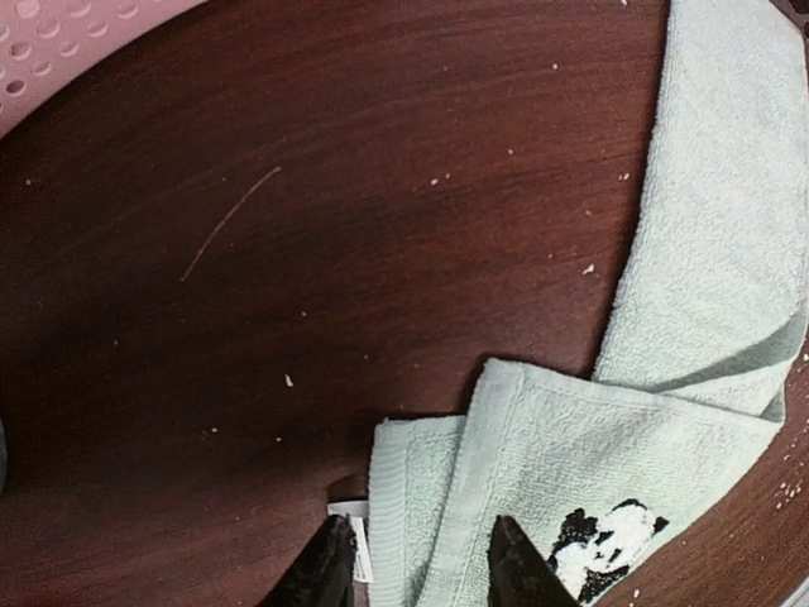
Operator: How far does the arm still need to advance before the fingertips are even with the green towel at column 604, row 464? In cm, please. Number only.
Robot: 4.5
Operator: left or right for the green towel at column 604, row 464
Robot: right
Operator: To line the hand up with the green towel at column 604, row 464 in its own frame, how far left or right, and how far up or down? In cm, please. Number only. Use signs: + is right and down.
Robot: 7.0, 2.3
